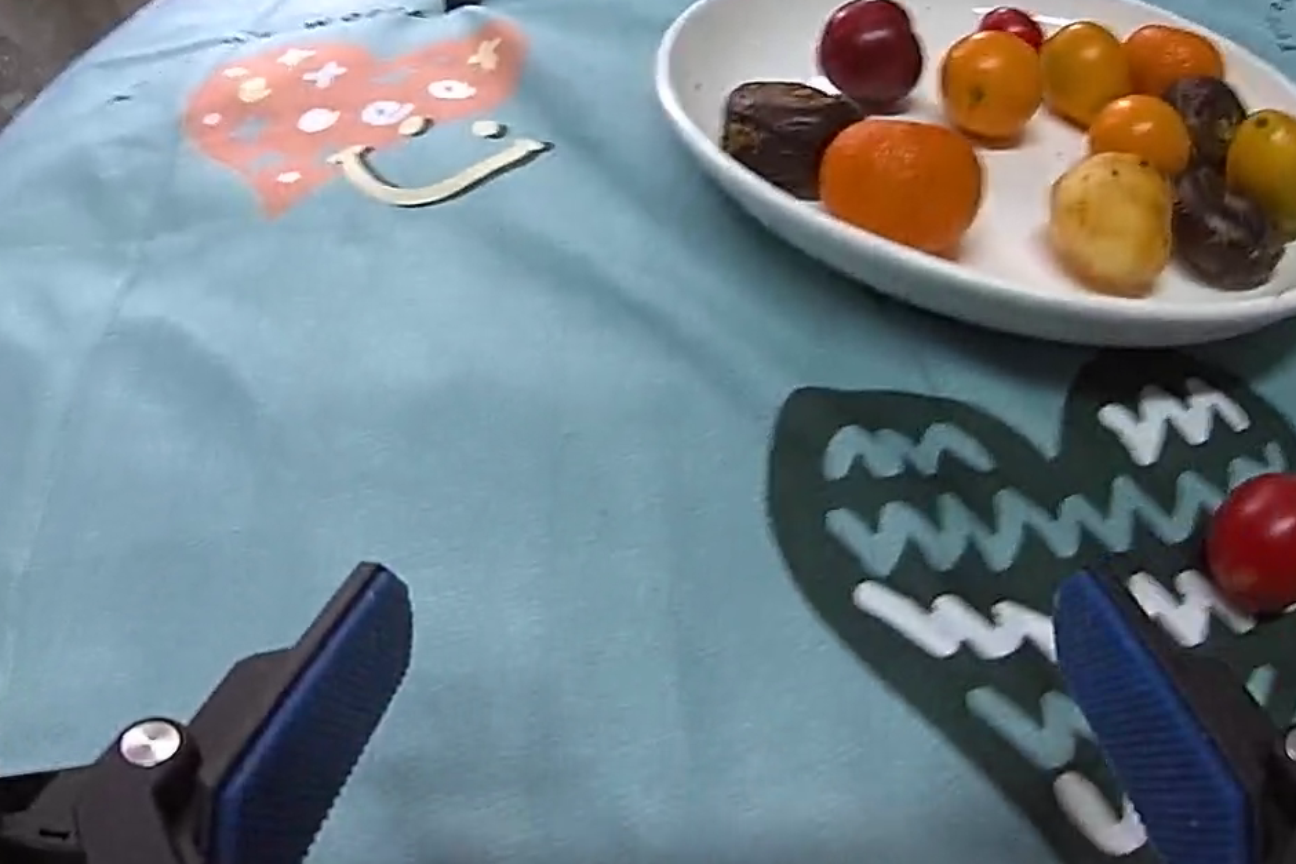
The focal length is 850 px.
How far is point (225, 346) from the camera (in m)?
0.215
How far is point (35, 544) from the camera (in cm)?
16.1
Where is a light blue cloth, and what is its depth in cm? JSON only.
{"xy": [483, 452], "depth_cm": 19.2}
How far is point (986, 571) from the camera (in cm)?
17.0
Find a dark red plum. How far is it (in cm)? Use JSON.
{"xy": [867, 50], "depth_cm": 28.2}
